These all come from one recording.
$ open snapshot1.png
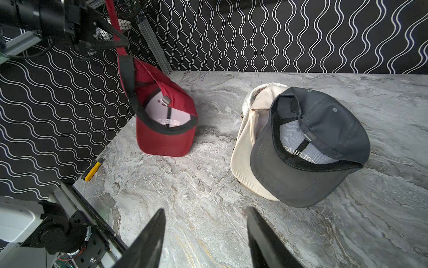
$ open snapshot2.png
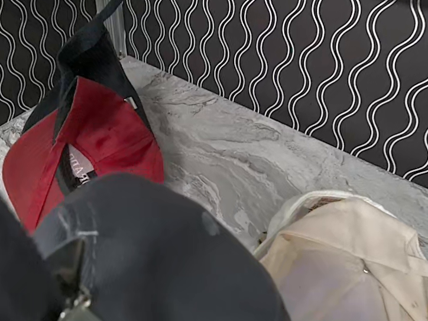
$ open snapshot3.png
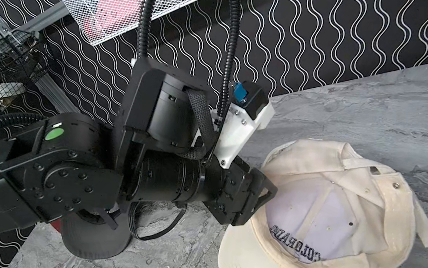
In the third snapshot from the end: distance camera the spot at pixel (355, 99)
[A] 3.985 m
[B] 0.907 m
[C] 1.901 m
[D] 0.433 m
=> D
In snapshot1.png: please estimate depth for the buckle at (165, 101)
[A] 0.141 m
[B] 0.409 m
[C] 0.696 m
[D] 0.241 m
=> B
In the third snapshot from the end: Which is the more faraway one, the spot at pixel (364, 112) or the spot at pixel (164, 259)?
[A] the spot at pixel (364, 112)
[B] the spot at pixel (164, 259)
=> A
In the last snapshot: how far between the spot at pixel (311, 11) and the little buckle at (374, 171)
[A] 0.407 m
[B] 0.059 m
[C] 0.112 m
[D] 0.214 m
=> A
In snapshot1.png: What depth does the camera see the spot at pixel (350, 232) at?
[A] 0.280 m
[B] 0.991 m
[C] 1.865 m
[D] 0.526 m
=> A
